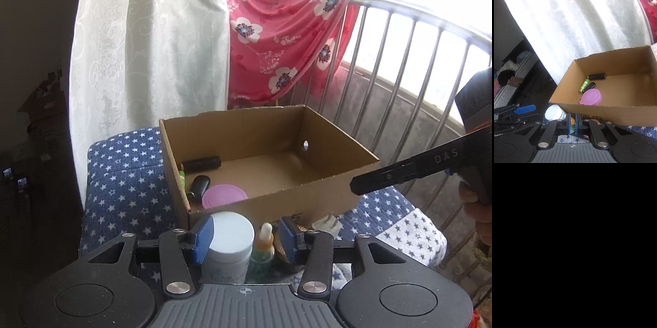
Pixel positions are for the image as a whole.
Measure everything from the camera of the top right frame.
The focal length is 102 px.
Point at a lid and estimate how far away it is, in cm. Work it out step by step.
Location: (591, 97)
Opposite edges: (581, 96), (601, 96)
Apparent size = 601 - 581 = 20 px
Real size ≈ 7.2 cm
Distance from the camera = focal length * real size / apparent size = 102 * 7.2 / 20 = 36.7 cm
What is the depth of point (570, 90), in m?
0.375
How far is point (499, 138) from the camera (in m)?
0.052
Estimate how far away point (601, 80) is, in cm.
39.8
